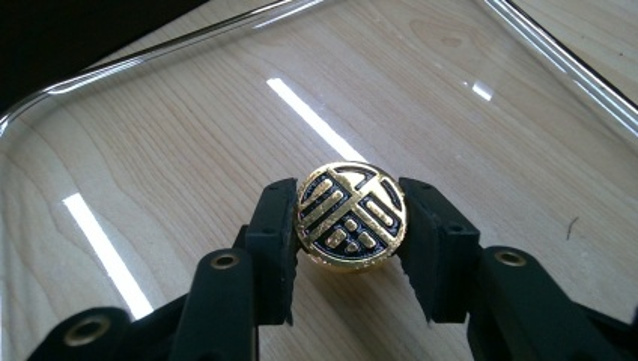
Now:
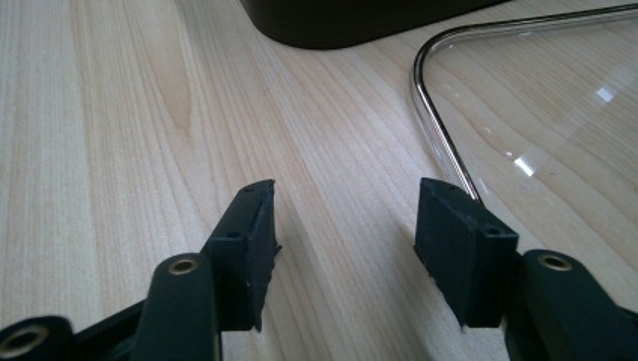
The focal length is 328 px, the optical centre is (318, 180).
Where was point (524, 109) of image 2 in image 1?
[110, 173]
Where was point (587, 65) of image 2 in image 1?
[191, 102]
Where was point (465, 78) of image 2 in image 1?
[65, 149]
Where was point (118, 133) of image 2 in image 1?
out of view
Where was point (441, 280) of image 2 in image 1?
on the gripper
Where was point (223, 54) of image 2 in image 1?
out of view
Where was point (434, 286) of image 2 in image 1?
on the gripper
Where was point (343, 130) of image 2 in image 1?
out of view
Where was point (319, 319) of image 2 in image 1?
out of view
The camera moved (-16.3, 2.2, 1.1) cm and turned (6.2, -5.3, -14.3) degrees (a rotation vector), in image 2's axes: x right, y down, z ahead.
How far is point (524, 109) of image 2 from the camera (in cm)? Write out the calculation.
Same point in image 1: (110, 173)
Lens distortion: small
Without the rotation = (110, 173) rotated by (-6.2, 5.3, 14.3) degrees = (154, 163)
Disparity in x = 154 - 524 = -370 px
Pixels from centre = 154 - 318 = -164 px
Depth = (focal length × move right - pixels from centre × move ahead) / disparity = (328 × (-16.3) - (-164) × 1.1) / (-370) = (-5346.4 - (-180.4)) / (-370) = -5166 / (-370) = 14.0 cm
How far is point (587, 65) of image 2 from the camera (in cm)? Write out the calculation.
Same point in image 1: (191, 102)
Lens distortion: small
Without the rotation = (191, 102) rotated by (-6.2, 5.3, 14.3) degrees = (244, 116)
Disparity in x = 244 - 587 = -343 px
Pixels from centre = 244 - 318 = -74 px
Depth = (focal length × move right - pixels from centre × move ahead) / disparity = (328 × (-16.3) - (-74) × 1.1) / (-343) = (-5346.4 - (-81.4)) / (-343) = -5265 / (-343) = 15.3 cm
